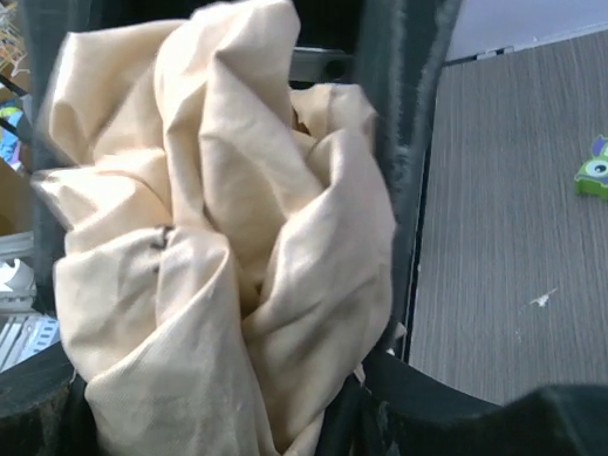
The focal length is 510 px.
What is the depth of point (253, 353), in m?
0.076
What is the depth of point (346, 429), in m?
0.079
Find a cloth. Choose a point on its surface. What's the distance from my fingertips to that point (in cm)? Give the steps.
Where the fingertips would meet: at (223, 301), depth ≈ 14.9 cm
Cloth: at (221, 204), depth ≈ 7.5 cm
Forward = object depth - fingertip depth = 7.5 - 14.9 = -7.4 cm
Right of the fingertips ≈ 0.1 cm
Down from the fingertips ≈ -2.3 cm
Total distance = sqrt(forward^2 + right^2 + down^2) = sqrt((-7.4)^2 + 0.1^2 + (-2.3)^2) = 7.7 cm
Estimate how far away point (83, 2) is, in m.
0.091
